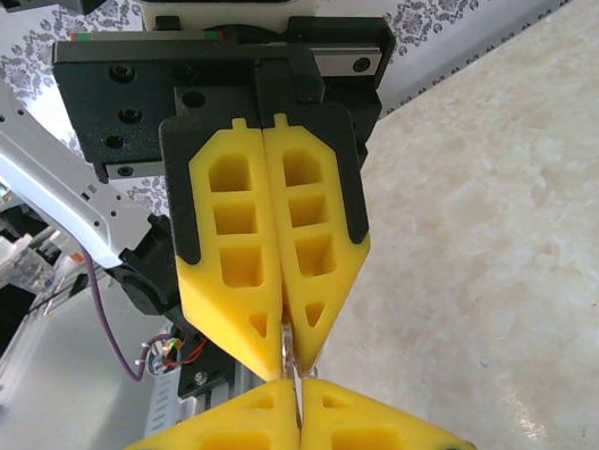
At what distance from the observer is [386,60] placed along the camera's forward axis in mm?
152

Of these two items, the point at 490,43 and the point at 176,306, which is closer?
the point at 176,306

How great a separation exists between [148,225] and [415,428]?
0.418 meters

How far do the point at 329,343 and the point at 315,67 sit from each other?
0.323m

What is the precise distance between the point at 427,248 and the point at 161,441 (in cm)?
39.2

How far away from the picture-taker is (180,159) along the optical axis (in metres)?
0.113

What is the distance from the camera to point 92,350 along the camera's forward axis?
667 mm

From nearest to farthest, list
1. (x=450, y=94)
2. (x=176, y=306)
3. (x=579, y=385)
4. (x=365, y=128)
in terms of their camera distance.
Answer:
(x=365, y=128) < (x=579, y=385) < (x=176, y=306) < (x=450, y=94)

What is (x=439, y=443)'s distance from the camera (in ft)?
0.215

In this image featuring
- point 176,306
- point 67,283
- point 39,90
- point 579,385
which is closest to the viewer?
point 579,385

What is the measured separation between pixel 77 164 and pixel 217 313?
1.200 feet

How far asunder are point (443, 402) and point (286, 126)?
26.7 centimetres

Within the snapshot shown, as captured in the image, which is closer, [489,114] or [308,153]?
[308,153]

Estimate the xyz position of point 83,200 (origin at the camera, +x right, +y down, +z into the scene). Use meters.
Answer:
(-0.200, -0.022, 0.408)

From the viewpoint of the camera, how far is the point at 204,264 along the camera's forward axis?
0.355ft

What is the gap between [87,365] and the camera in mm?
644

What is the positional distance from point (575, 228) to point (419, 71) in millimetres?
442

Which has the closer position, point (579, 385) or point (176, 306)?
point (579, 385)

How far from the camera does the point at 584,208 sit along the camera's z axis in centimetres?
36.3

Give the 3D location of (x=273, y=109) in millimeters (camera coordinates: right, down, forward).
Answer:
(-7, -31, 122)

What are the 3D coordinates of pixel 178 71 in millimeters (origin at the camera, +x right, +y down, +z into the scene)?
(-34, -43, 125)

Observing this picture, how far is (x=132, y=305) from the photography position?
698 millimetres

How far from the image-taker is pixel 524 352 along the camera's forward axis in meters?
0.307
